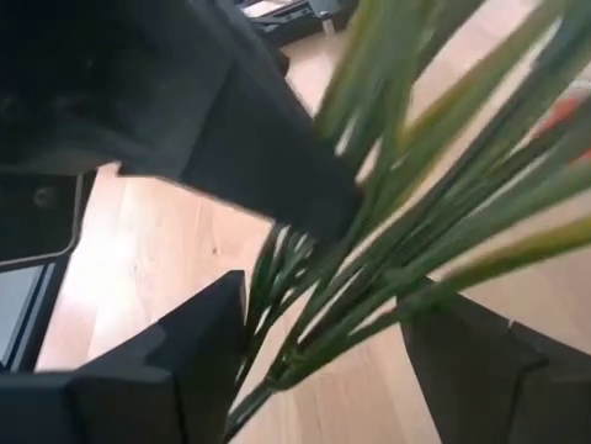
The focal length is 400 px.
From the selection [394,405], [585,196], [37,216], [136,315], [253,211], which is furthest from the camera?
[136,315]

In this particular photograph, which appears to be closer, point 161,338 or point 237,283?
point 161,338

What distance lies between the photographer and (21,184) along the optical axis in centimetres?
12.7

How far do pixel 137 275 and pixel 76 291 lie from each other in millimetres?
56

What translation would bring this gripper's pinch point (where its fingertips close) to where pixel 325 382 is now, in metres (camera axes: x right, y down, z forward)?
(0.006, 0.065, 0.098)

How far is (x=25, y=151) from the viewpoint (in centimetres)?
8.7

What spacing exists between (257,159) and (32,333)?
29.8 cm

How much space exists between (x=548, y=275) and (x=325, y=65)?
0.302 meters

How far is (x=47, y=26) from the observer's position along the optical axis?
0.078 metres

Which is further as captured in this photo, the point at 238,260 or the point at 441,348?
the point at 238,260

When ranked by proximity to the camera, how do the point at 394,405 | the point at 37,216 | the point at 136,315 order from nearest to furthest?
the point at 37,216, the point at 394,405, the point at 136,315

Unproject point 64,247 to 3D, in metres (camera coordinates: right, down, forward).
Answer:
(-0.086, 0.009, 0.148)

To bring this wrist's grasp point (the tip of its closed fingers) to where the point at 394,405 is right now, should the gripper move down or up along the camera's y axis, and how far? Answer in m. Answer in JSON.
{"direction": "down", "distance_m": 0.069}

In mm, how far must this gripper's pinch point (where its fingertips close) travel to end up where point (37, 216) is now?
104

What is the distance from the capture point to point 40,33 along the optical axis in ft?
0.256

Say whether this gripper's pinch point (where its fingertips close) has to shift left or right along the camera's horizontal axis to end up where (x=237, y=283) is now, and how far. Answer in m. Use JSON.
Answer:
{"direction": "left", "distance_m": 0.023}

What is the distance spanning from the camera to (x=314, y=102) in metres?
0.381

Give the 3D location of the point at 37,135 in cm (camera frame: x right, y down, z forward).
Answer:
(-5.7, -1.9, 8.7)

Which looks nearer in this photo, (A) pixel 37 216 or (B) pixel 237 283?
(B) pixel 237 283

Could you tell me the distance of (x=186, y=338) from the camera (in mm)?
65

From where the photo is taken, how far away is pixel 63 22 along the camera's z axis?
3.13 inches

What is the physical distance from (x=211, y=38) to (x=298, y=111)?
0.073ft

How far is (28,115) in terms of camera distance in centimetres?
8.4

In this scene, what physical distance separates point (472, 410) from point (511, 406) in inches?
0.47

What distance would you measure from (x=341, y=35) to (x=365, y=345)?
36.6cm

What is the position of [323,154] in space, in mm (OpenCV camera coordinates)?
(6, -14, 82)

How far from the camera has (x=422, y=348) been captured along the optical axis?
9.2 centimetres
